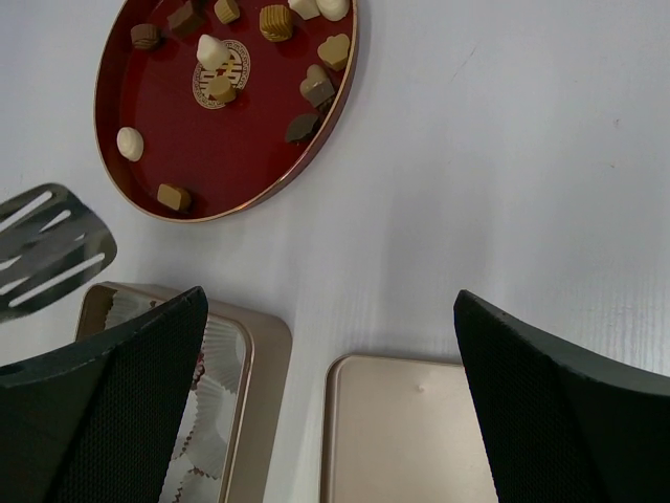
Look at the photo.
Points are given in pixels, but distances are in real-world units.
range the spot at pixel (121, 182) to the spot at pixel (630, 442): 44 centimetres
range the spot at pixel (416, 383) to the spot at pixel (354, 355): 5 centimetres
range the spot at pixel (311, 482) to the spot at pixel (258, 150): 28 centimetres
camera-to-spot at pixel (258, 150) distance: 37 centimetres
